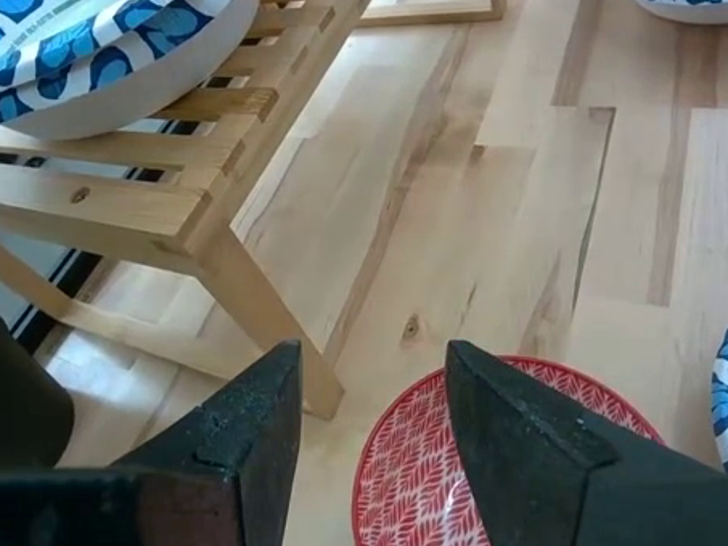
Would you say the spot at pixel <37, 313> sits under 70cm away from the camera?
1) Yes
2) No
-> 1) Yes
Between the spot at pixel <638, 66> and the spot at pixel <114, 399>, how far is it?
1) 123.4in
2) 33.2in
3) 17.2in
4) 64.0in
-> 3) 17.2in
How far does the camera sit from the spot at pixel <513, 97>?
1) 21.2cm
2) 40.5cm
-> 2) 40.5cm
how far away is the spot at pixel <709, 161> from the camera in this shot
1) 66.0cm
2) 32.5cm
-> 2) 32.5cm
